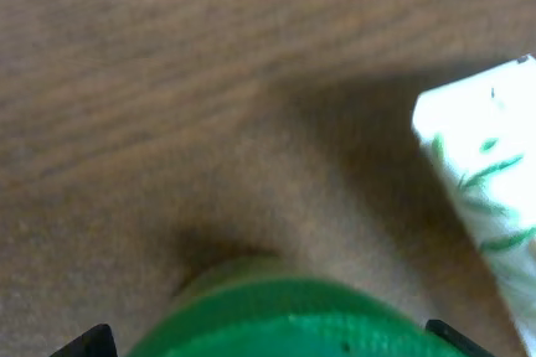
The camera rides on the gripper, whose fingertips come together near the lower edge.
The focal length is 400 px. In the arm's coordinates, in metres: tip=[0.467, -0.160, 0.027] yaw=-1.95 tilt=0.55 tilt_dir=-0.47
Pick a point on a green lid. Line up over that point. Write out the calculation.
Green lid: pixel (283, 351)
Spot straight below the gripper: (267, 345)
Error right in the image ~ 0.000 m
Error up in the image ~ 0.010 m
Image right, in the arm's axes = (cos(yaw), sin(yaw)) = (cos(-1.95), sin(-1.95)) = (-0.370, -0.929)
Image up, in the arm's axes = (-sin(yaw), cos(yaw)) = (0.929, -0.370)
Move = error right * image right + error up * image up = 0.000 * (-0.370, -0.929) + 0.010 * (0.929, -0.370) = (0.009, -0.004) m
Goal = tip + move = (0.467, -0.160) + (0.009, -0.004) = (0.476, -0.164) m
Distance to move = sqrt(0.009**2 + (-0.004)**2) = 0.010 m
Lined up before moving (within 0.02 m)? 0.010 < 0.02, so yes
